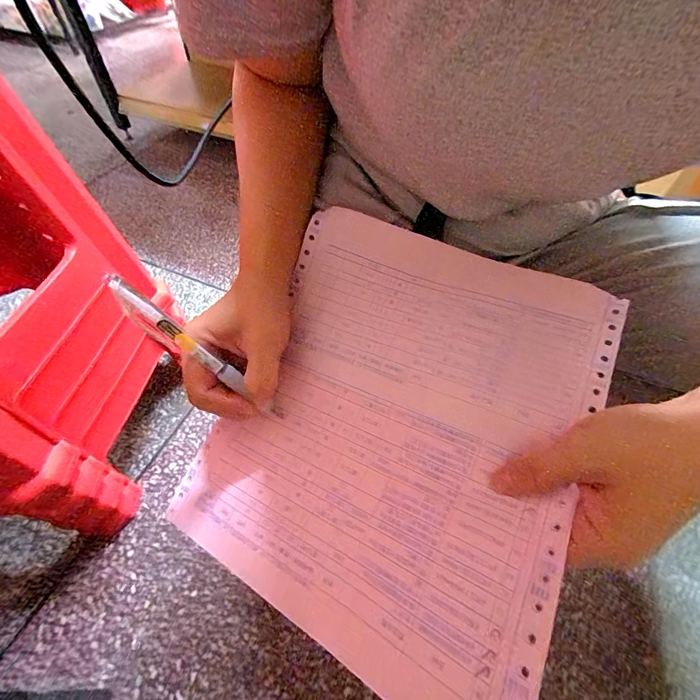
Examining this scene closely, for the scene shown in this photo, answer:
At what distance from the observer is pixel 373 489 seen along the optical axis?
0.228 metres

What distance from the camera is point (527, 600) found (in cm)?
16.3

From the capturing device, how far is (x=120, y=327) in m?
0.438

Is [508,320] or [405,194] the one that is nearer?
[508,320]

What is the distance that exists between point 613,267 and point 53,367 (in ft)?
1.702

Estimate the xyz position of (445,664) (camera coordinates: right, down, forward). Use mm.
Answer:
(44, 145, 163)

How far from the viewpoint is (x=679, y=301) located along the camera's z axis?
0.255 metres

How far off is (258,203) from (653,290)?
31.6cm

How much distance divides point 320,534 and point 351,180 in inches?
10.66

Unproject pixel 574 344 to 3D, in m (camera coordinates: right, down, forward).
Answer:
(0.148, -0.004, 0.234)

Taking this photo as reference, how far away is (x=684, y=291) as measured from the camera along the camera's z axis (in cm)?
25.4

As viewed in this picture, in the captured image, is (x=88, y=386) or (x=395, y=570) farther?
(x=88, y=386)

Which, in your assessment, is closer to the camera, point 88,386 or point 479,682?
point 479,682

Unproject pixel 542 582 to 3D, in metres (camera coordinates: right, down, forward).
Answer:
(0.090, 0.109, 0.166)

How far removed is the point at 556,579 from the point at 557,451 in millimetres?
65

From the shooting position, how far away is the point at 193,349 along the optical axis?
216mm

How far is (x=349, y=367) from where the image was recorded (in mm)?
266

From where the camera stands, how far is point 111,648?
39.9 centimetres

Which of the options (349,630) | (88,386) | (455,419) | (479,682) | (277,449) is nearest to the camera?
(479,682)

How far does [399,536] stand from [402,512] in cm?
1.3

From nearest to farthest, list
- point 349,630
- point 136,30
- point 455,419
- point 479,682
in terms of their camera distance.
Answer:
point 479,682
point 349,630
point 455,419
point 136,30

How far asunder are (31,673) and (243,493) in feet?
1.307

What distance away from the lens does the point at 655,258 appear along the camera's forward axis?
0.888 ft
